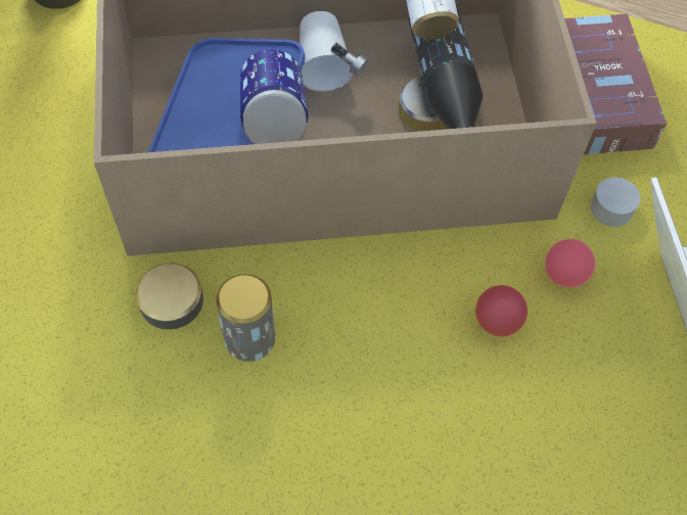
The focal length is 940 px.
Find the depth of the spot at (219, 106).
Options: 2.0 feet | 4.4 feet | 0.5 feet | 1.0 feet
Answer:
4.4 feet
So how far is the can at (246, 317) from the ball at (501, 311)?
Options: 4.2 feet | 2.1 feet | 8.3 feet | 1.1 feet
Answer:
1.1 feet
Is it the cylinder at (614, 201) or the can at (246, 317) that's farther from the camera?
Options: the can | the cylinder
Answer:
the cylinder
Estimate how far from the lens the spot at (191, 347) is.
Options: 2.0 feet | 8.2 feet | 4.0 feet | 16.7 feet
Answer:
4.0 feet
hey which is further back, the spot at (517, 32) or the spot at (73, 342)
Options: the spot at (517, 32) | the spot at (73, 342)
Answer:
the spot at (517, 32)
